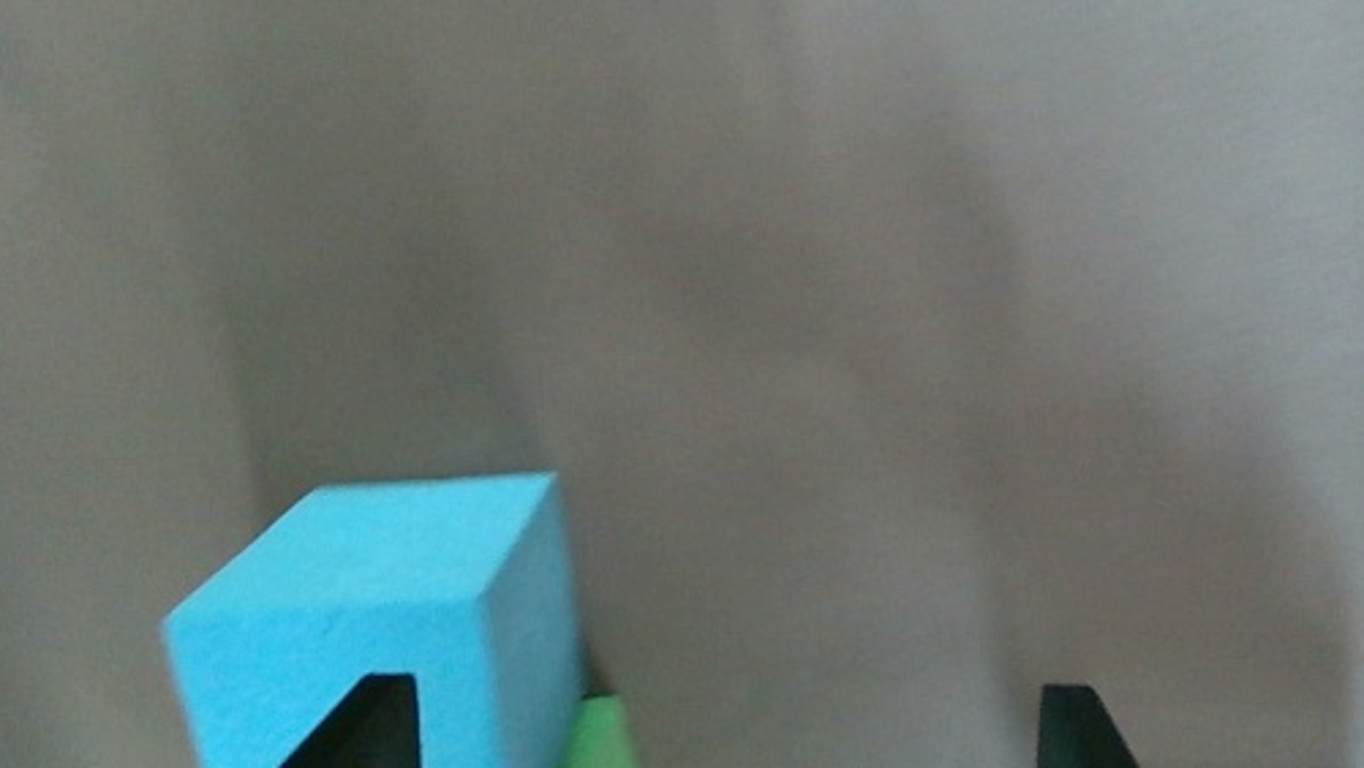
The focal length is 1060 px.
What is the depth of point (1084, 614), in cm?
23.3
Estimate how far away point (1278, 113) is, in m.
0.201
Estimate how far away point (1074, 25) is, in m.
0.202
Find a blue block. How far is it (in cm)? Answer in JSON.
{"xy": [428, 578], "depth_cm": 19.7}
